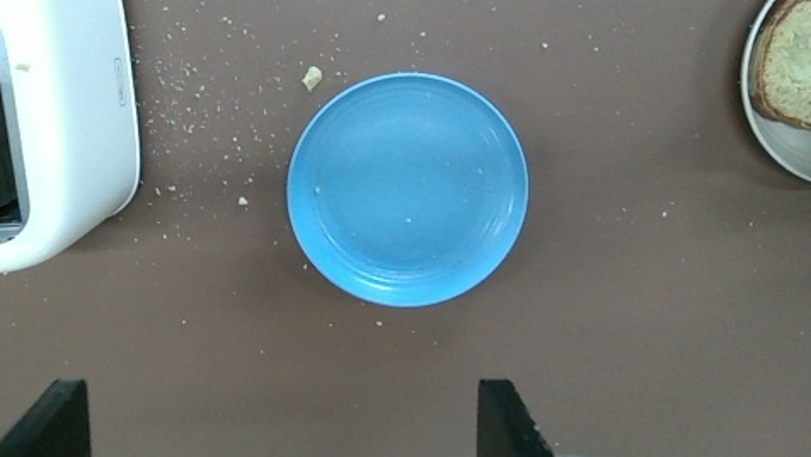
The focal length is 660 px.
> If the gripper sweeps from the far left of the camera view to the far right, does it pass the toaster before or after passing its current position?
Before
> After mirroring the image left-to-right, on which side of the gripper, left or right, would the toaster sit?
Right
